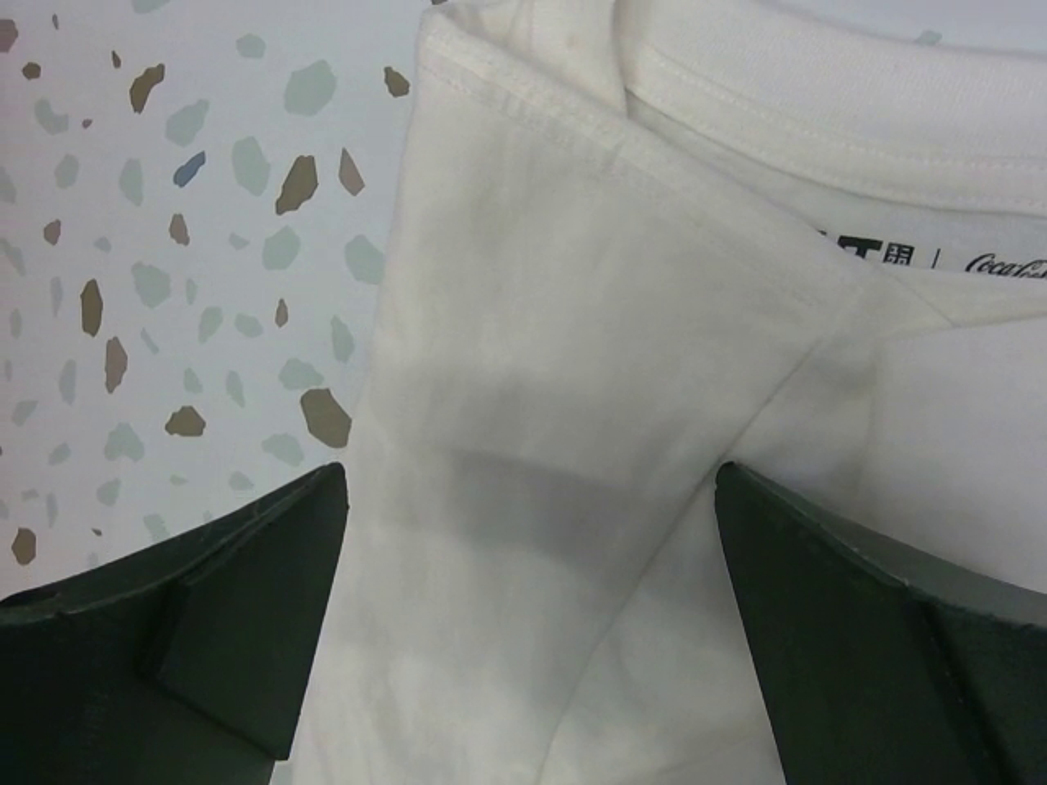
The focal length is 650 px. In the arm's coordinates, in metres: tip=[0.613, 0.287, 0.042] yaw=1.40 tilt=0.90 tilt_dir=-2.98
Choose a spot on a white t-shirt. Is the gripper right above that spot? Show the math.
White t-shirt: pixel (624, 309)
Going straight down, the gripper lands at: (555, 470)
Gap right in the image ≈ 0.019 m
Gap up in the image ≈ 0.040 m
Image right, in the arm's axes = (cos(yaw), sin(yaw)) = (cos(1.40), sin(1.40)) = (0.170, 0.985)
Image up, in the arm's axes = (-sin(yaw), cos(yaw)) = (-0.985, 0.170)
Move = gap right · image right + gap up · image up = 0.019 · (0.170, 0.985) + 0.040 · (-0.985, 0.170) = (-0.036, 0.026) m
Target = tip + move = (0.613, 0.287) + (-0.036, 0.026) = (0.577, 0.313) m
Distance to move = √((-0.036)² + 0.026²) = 0.044 m
Lined up (within 0.02 m)? 0.044 ≥ 0.02, so no
